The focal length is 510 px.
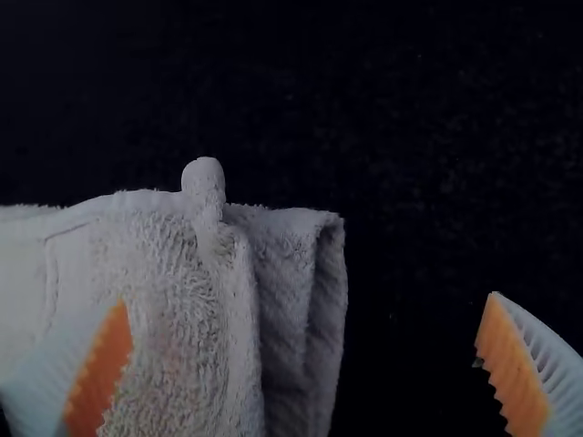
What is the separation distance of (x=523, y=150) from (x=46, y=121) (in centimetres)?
19.9

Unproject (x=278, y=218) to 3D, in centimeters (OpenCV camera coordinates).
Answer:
(-0.5, -0.2, 12.1)

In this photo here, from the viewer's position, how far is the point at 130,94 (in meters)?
0.180

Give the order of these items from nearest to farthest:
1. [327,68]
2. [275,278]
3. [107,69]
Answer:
[275,278]
[327,68]
[107,69]

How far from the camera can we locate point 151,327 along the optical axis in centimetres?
11.5

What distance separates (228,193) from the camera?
150mm

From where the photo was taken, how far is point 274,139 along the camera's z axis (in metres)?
0.148

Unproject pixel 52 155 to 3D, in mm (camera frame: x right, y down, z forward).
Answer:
(-107, -32, 194)

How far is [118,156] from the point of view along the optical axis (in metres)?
0.174

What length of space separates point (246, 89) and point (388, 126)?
50 millimetres

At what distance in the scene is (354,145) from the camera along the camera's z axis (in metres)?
0.137

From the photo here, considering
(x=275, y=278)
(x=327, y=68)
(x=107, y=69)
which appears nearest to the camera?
(x=275, y=278)

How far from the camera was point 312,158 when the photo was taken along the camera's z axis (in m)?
0.141

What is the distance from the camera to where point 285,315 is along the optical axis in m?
0.114

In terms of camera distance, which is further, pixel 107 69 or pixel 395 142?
pixel 107 69

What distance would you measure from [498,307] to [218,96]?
0.110 metres

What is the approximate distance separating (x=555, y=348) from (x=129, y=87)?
0.171 meters

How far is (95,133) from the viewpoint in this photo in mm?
184

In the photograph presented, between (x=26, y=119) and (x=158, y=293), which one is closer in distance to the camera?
(x=158, y=293)

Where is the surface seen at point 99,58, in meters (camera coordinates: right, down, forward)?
(-0.088, -0.075, 0.197)

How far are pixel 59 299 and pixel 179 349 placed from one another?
2.13 inches

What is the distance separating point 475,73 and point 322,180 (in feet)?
0.176

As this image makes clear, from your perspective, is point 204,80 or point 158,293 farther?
point 204,80
